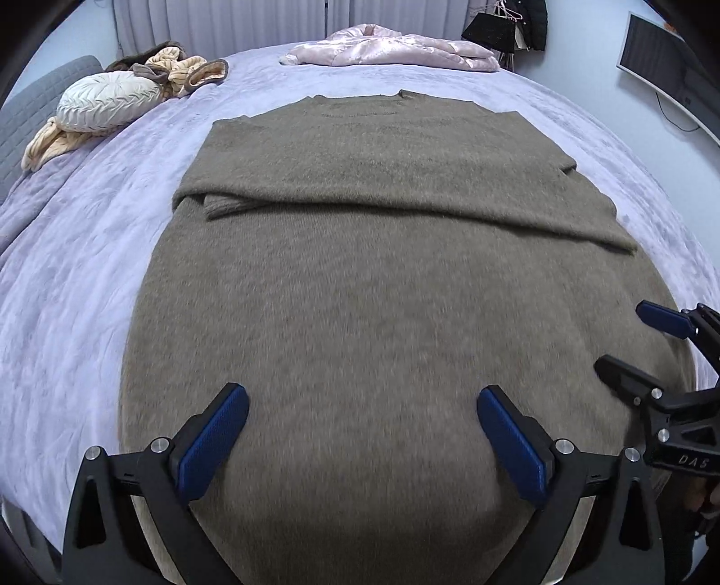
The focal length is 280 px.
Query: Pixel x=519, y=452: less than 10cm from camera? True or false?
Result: true
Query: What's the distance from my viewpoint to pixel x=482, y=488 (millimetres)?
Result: about 85mm
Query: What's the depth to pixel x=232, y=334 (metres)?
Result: about 0.117m
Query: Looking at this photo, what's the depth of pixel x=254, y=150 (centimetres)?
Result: about 21.5cm
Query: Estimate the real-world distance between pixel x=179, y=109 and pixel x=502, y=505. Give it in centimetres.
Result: about 72.5cm
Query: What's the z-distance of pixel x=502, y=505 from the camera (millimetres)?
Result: about 80mm
